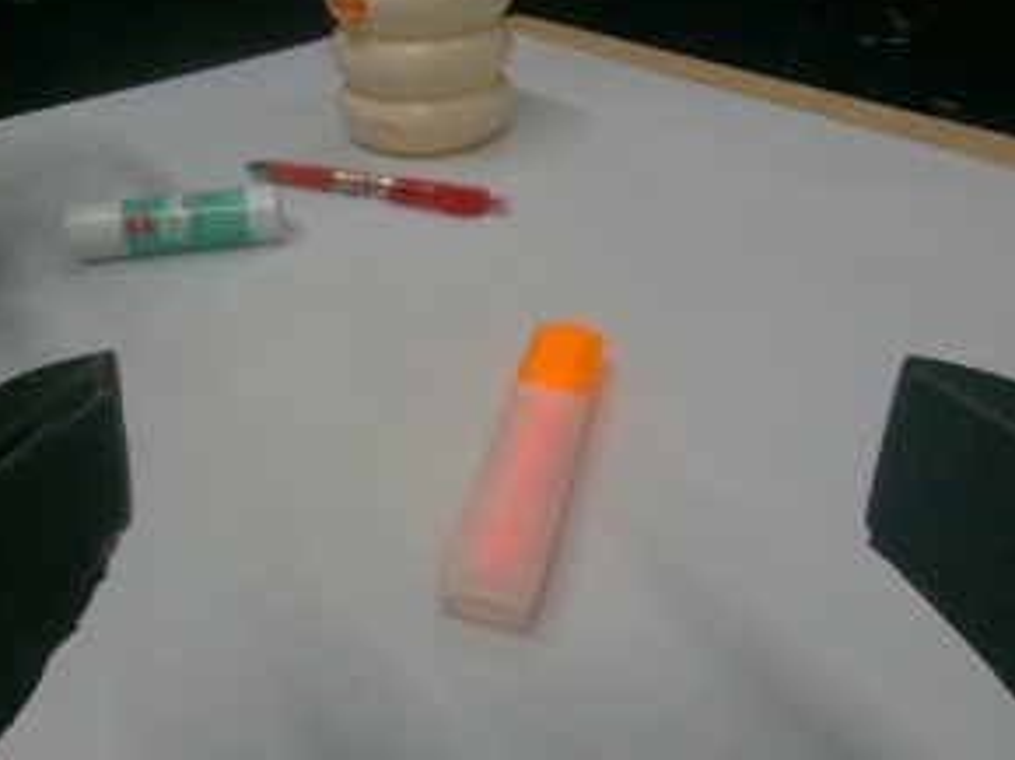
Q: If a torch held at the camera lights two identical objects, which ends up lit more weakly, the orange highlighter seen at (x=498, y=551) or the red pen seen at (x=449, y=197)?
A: The red pen
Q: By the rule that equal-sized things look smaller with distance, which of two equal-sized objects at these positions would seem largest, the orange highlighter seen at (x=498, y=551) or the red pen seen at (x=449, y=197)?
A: The orange highlighter
